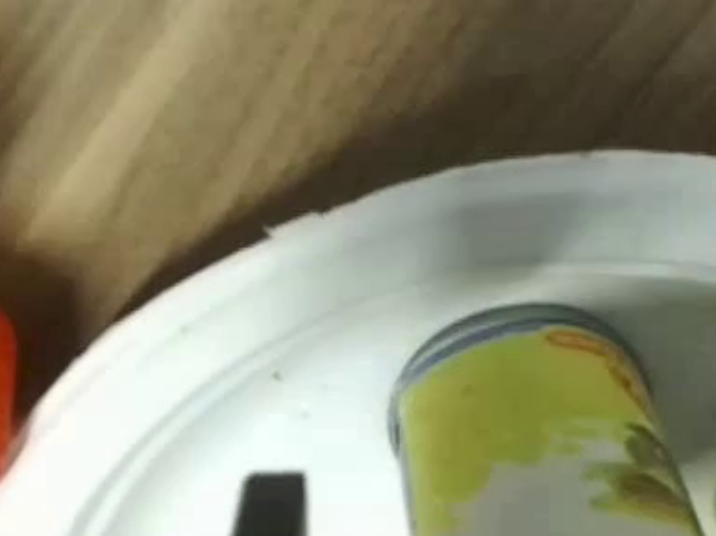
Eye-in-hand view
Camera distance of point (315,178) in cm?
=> 21.1
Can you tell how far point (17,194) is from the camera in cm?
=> 21.0
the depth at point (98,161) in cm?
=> 20.8
